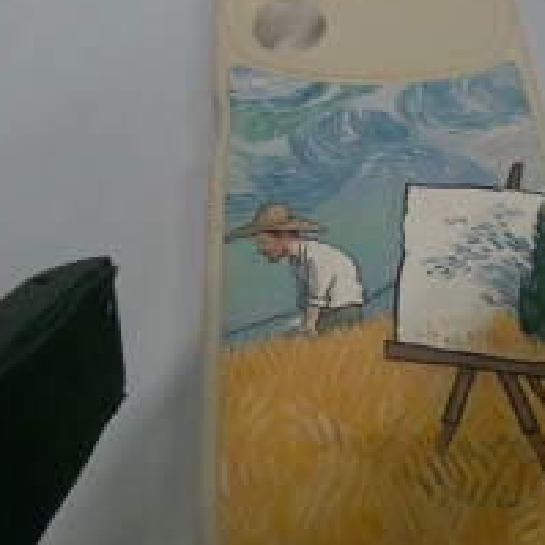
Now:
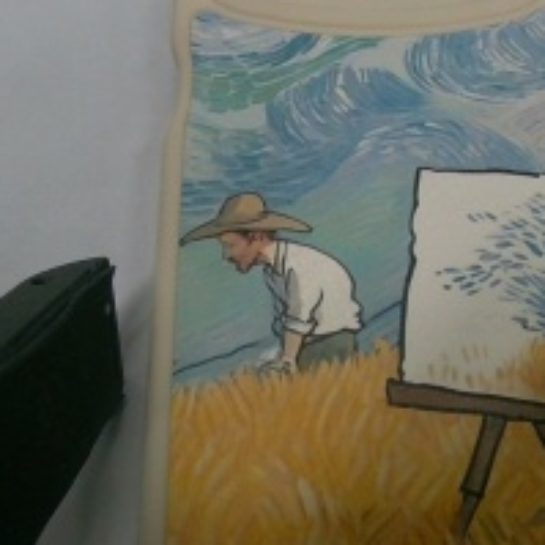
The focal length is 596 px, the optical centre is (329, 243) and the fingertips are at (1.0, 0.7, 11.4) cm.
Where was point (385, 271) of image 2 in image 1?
[383, 260]
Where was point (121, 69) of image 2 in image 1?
[169, 110]
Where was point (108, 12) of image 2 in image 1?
[157, 65]
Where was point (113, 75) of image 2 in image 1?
[163, 114]
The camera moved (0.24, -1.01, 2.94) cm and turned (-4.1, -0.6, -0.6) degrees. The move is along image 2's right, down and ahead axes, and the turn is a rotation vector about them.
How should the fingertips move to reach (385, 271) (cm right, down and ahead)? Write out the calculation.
In image 1: (383, 260)
Lens distortion: small
With the camera's turn undone = (383, 260) rotated by (4.1, 0.6, 0.6) degrees = (389, 218)
Parallax in y = 218 − 271 = -53 px
Pixels from centre = 218 − 243 = -25 px
Depth = (focal length × move down − pixels from centre × move ahead) ÷ parallax = (596 × (-1.01) − (-25) × 2.94) ÷ (-53) = (-601.96 − (-73.5)) ÷ (-53) = -528.46 ÷ (-53) = 10.0 cm
Right of the camera = (x − centre x) × depth ÷ focal length = (385 − 329) × 10.0 ÷ 596 = 0.9 cm
Down from the camera = (y − centre y) × depth ÷ focal length = (271 − 243) × 10.0 ÷ 596 = 0.5 cm
Offset = (right, down, depth) − fingertips = (0.9, 0.5, 10.0) − (1.0, 0.7, 11.4) = (-0.1, -0.2, -1.4) cm
Is that point where the fingertips would close? yes
